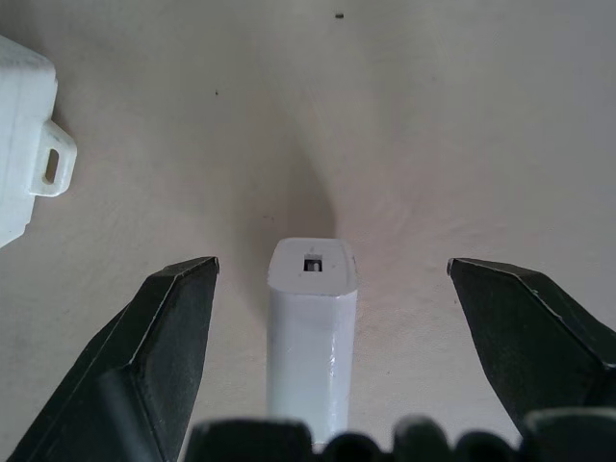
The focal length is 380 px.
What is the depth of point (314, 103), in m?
0.112
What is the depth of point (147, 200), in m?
0.122
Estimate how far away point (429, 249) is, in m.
0.126
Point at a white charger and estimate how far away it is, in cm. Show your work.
Location: (311, 278)
Edge pixels: (267, 339), (352, 340)
Size in the image = √((352 - 267)² + (340 - 339)²) = 85 px
True size ≈ 2.1 cm
Depth = focal length × true size / size in the image = 380 × 2.1 / 85 = 9.4 cm
